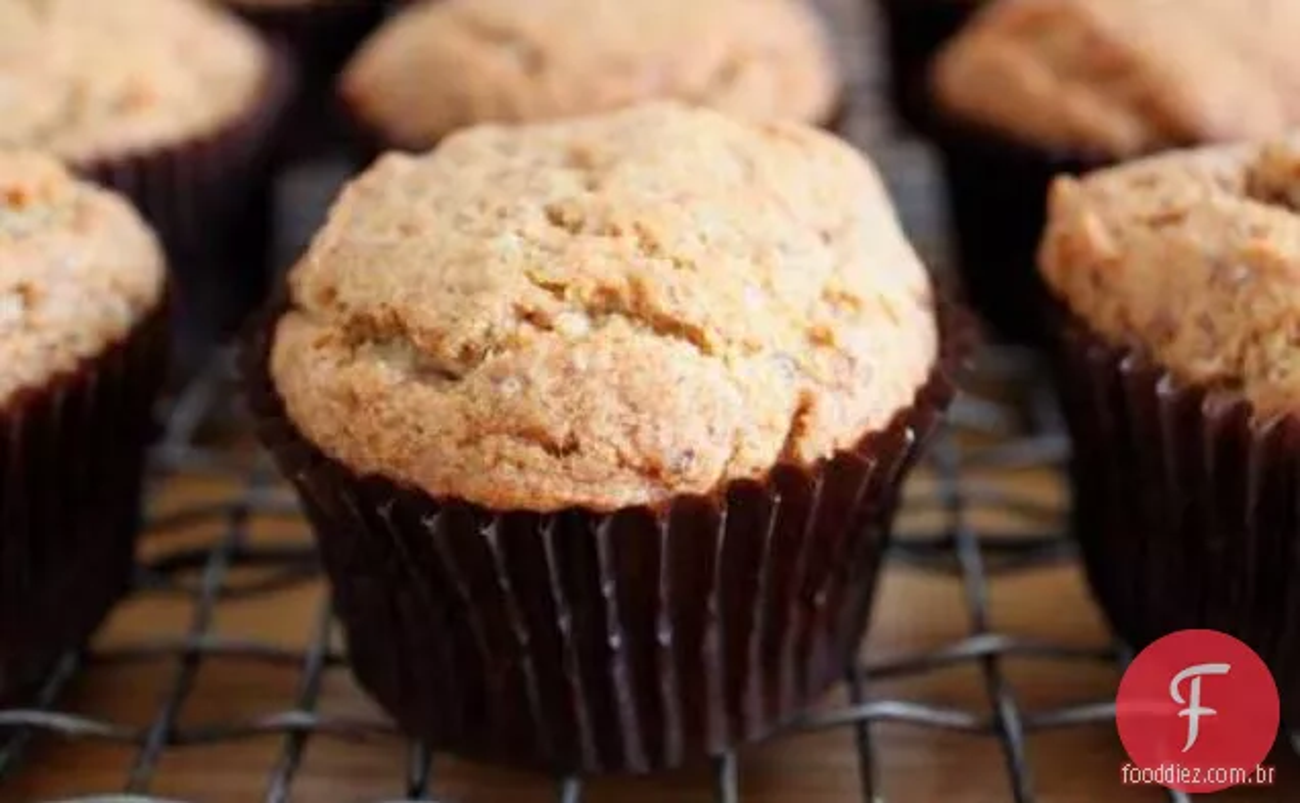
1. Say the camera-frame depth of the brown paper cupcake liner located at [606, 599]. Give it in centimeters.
About 25.1 centimeters
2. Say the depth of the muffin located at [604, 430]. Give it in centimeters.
About 23.9 centimeters
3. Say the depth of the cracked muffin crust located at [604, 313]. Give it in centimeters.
About 24.9 centimeters
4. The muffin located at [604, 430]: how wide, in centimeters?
About 7.0 centimeters
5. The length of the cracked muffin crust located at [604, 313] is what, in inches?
About 2.5 inches
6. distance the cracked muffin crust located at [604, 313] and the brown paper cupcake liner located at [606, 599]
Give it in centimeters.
About 2.8 centimeters
